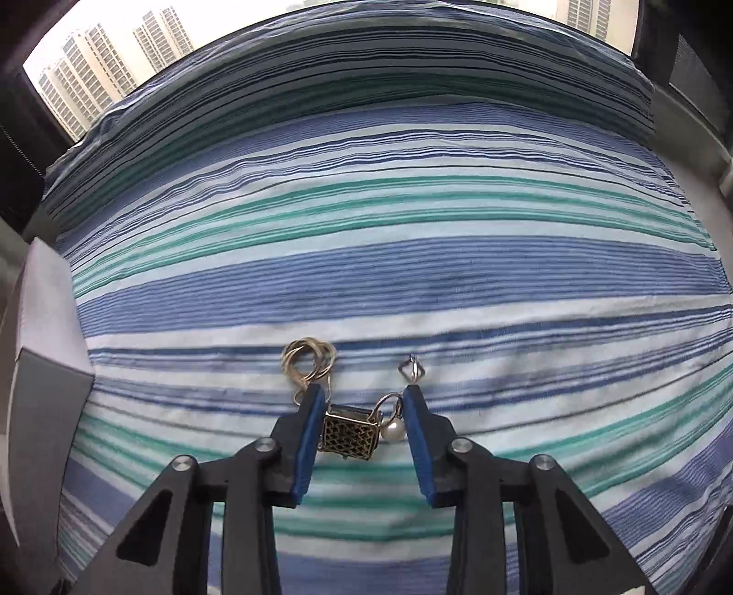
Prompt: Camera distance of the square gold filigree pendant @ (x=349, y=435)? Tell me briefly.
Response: It's about 0.117 m away.

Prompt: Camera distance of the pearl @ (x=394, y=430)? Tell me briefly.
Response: It's about 0.125 m away.

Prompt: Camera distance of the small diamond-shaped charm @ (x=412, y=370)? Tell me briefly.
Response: It's about 0.136 m away.

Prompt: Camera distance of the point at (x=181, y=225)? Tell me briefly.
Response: It's about 0.205 m away.

